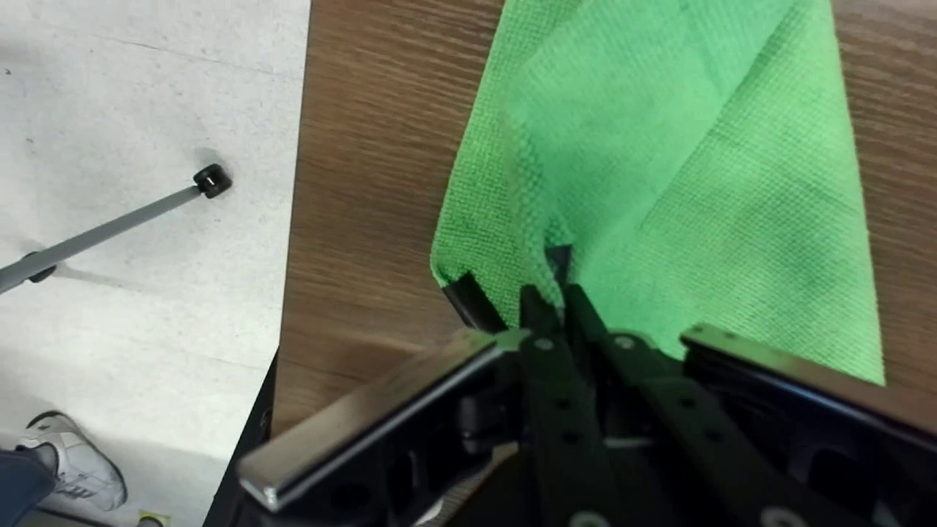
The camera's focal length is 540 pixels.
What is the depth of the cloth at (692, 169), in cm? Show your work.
Actual span ≈ 14.0 cm
Opposite edges: (463, 139), (861, 192)
Apparent span = √((861 − 463)² + (192 − 139)²) = 402 px
Depth = focal length × actual span / apparent span = 540 × 14.0 / 402 = 18.8 cm
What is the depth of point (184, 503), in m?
1.435
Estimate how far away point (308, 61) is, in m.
0.201
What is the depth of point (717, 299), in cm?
21.2
